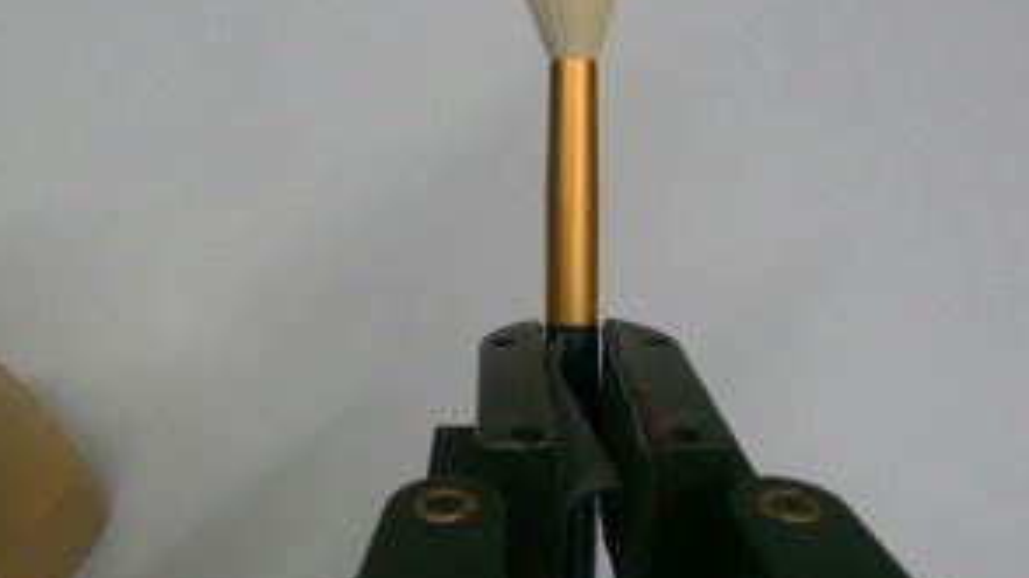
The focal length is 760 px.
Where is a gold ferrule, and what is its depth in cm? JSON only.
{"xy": [572, 71], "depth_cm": 9.2}
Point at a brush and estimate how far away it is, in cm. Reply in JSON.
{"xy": [572, 26], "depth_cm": 8.9}
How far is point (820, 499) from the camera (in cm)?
7.4
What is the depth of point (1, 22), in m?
0.23
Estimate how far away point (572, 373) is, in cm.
10.1
